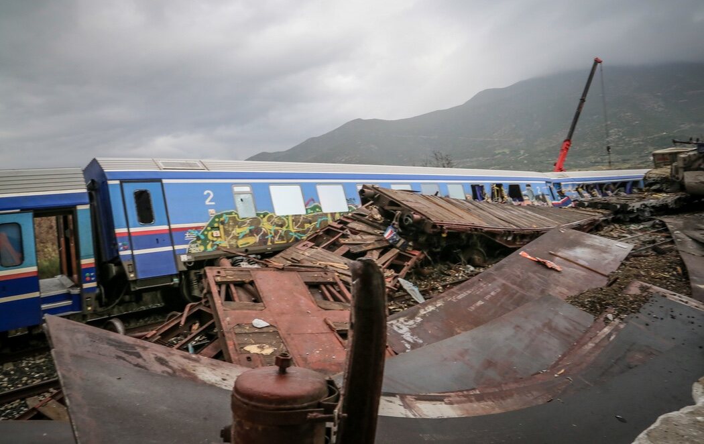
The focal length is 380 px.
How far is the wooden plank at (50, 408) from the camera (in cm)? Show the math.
Opposite edges: (28, 398), (68, 418)
Physical size ≈ 42.6 cm
Apparent size = √((68 - 28)² + (418 - 398)²) = 45 px
Depth = focal length × physical size / apparent size = 380 × 42.6 / 45 = 359.7 cm
